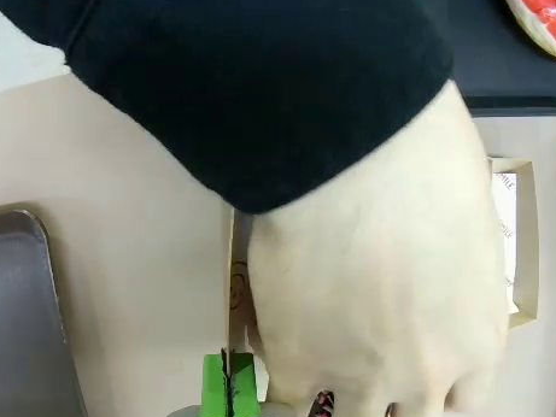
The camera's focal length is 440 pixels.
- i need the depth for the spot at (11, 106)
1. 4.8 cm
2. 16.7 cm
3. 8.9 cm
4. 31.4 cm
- 4.
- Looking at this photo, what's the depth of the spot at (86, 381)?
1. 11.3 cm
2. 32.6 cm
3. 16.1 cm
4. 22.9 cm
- 2.
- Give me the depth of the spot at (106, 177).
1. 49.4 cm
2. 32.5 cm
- 2.
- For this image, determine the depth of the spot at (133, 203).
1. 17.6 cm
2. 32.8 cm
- 2.
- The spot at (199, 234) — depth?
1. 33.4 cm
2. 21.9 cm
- 1.
